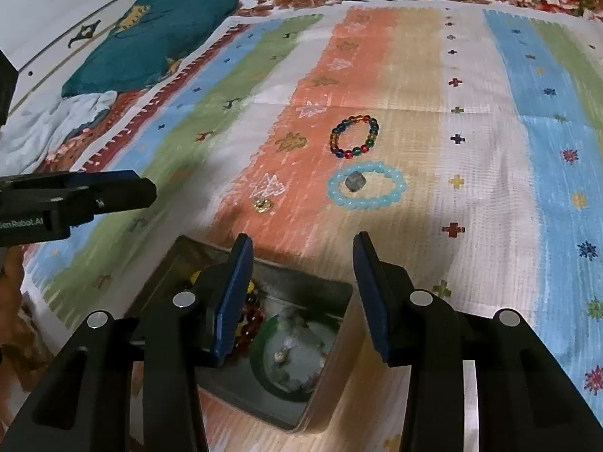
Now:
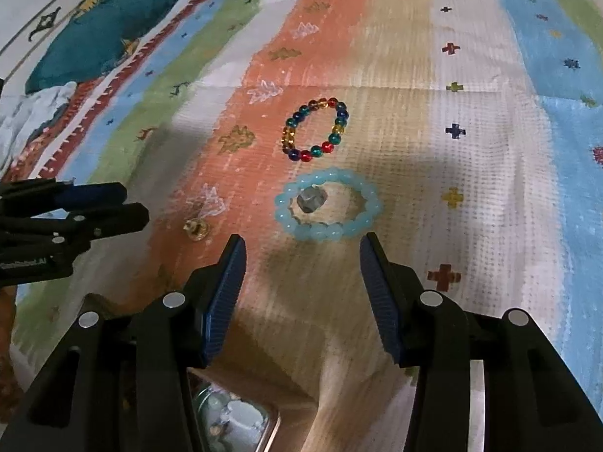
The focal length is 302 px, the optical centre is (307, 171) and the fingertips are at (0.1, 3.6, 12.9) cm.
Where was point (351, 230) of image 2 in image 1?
[385, 201]
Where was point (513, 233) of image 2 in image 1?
[501, 201]
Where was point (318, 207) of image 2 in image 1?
[360, 188]
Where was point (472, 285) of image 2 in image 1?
[473, 234]
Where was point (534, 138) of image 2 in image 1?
[516, 143]
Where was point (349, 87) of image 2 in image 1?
[379, 108]
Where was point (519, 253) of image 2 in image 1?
[506, 213]
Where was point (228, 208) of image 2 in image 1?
[287, 190]
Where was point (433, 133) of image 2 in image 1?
[442, 140]
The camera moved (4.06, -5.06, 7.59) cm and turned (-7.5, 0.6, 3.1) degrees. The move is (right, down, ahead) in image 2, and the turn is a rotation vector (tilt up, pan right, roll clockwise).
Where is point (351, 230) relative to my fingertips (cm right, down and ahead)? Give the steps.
In image 1: (385, 201)
Lens distortion: small
With the camera's turn undone = (385, 201) rotated by (7.5, -0.6, -3.1) degrees = (382, 157)
Parallax in y = 157 − 230 = -73 px
Pixels from centre = 157 − 171 = -14 px
Depth = (focal length × move down − pixels from centre × move ahead) ÷ parallax = (302 × (-5.06) − (-14) × 7.59) ÷ (-73) = (-1528.12 − (-106.26)) ÷ (-73) = -1421.86 ÷ (-73) = 19.5 cm
Right of the camera = (x − centre x) × depth ÷ focal length = (351 − 307) × 19.5 ÷ 302 = 2.8 cm
Down from the camera = (y − centre y) × depth ÷ focal length = (230 − 171) × 19.5 ÷ 302 = 3.8 cm
Offset = (right, down, depth) − fingertips = (2.8, 3.8, 19.5) − (0.1, 3.6, 12.9) = (2.7, 0.2, 6.6) cm
If I closed now, would that point be between the fingertips? no
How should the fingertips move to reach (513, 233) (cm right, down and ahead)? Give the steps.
In image 1: (501, 201)
Lens distortion: too large to triangulate
Depth by eye ≈ 15.8 cm
Right of the camera ≈ 13.2 cm
Down from the camera ≈ 4.0 cm
Offset = (right, down, depth) − fingertips = (13.2, 4.0, 15.8) − (0.1, 3.6, 12.9) = (13.1, 0.4, 2.9) cm
If I closed now, would that point be between the fingertips? no
